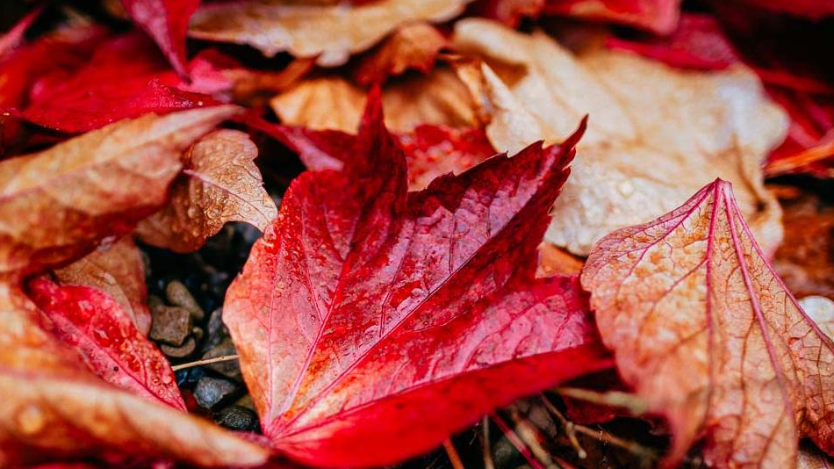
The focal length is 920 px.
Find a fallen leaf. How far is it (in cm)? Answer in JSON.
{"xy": [403, 304], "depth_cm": 17.1}
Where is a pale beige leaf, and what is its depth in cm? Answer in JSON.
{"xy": [625, 128], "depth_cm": 22.7}
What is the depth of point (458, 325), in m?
0.166
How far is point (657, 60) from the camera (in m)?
0.248
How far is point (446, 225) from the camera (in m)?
0.171
